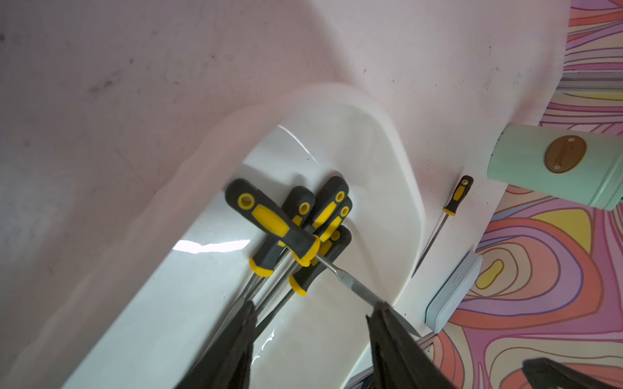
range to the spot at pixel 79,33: 7.5 cm.
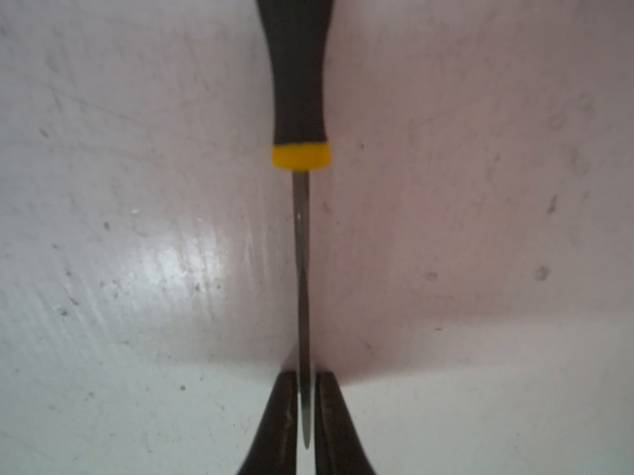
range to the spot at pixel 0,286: 7.6 cm.
